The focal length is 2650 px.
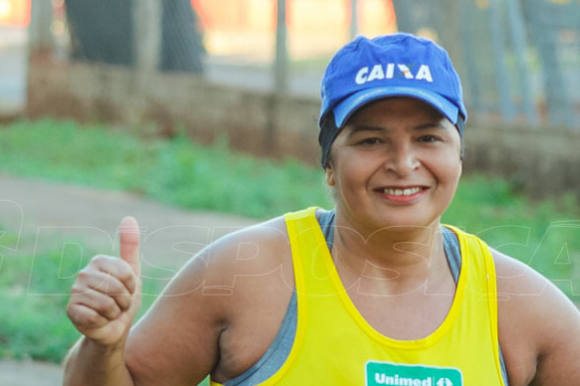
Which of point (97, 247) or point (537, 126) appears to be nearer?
point (97, 247)

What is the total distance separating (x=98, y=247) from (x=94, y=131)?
10333 millimetres

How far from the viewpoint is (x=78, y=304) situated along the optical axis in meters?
4.47

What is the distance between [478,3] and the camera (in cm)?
2369

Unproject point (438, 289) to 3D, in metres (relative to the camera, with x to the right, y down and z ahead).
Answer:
(0.29, 0.19, 5.14)

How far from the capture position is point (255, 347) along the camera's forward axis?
16.2 feet

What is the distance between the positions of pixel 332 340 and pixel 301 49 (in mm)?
28542

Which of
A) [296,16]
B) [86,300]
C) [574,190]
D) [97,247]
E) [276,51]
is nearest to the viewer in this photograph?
[86,300]

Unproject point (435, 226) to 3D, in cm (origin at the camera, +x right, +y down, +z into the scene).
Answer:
(28, 7, 519)

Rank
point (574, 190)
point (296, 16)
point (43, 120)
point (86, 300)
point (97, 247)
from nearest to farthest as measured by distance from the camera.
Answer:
point (86, 300)
point (97, 247)
point (574, 190)
point (43, 120)
point (296, 16)

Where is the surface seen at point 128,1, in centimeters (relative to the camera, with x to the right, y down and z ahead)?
(-159, -188, 2605)

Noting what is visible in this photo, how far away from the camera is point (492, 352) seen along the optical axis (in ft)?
16.3

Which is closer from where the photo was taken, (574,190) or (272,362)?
(272,362)

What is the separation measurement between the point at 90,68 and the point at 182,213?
8.52m

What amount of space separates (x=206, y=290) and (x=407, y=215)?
42 centimetres

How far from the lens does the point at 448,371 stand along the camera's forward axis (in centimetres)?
486

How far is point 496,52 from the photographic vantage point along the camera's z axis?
74.1 feet

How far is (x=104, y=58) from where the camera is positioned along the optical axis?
88.4 feet

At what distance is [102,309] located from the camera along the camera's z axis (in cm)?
449

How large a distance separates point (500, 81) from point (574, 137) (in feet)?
14.6

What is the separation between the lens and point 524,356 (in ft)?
16.8

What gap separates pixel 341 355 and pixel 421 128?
519 millimetres

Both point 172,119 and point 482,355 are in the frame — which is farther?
point 172,119
